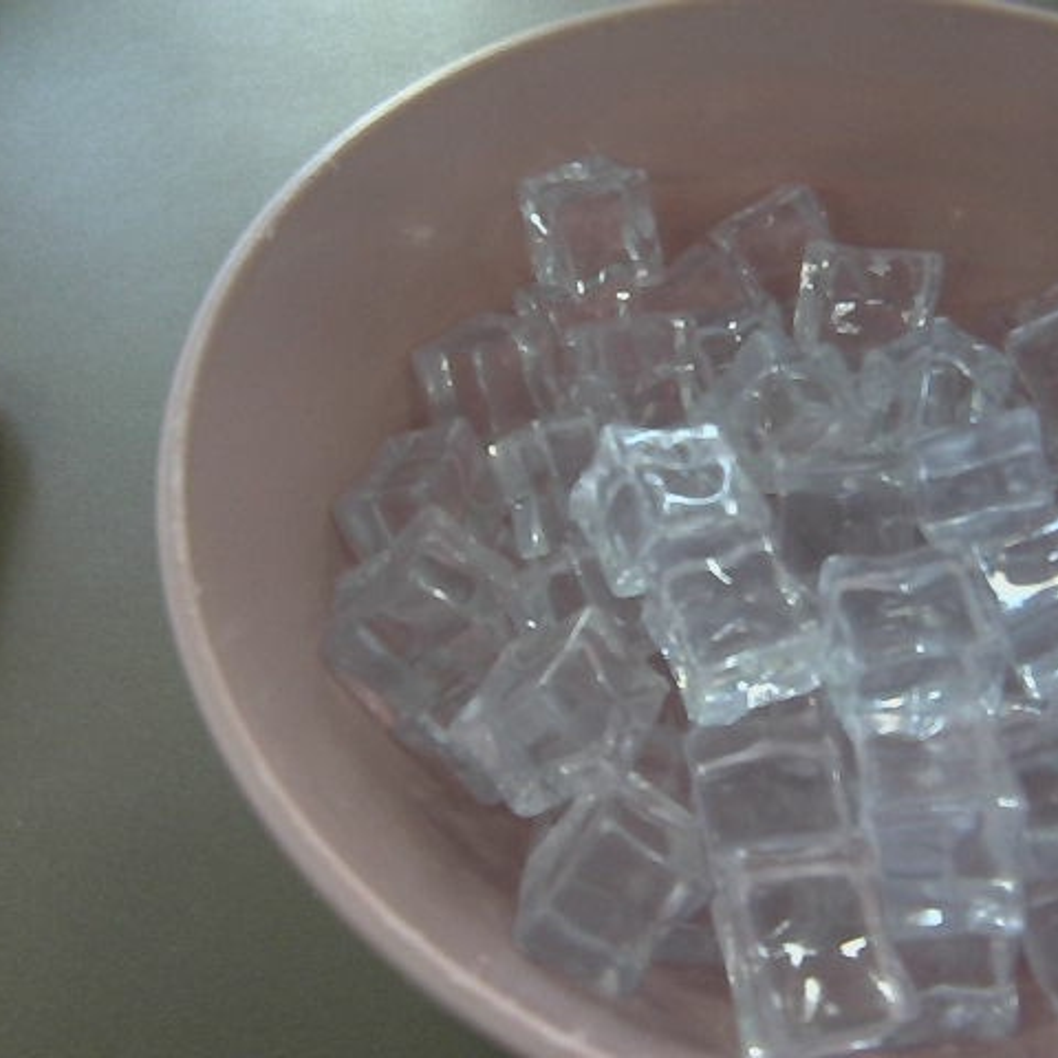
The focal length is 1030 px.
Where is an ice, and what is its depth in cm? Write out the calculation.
Pixel: (587, 210)
Opposite edges: (527, 236), (650, 212)
Span in the image = √((650 − 527)² + (236 − 212)²) = 125 px
Physical span ≈ 2.7 cm
Depth = focal length × physical span ÷ span in the image = 1030 × 2.7 ÷ 125 = 22.2 cm
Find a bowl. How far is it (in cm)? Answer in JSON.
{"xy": [1001, 137], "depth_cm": 21.8}
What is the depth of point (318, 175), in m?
0.19
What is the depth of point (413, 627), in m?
0.19
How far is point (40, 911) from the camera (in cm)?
20.0
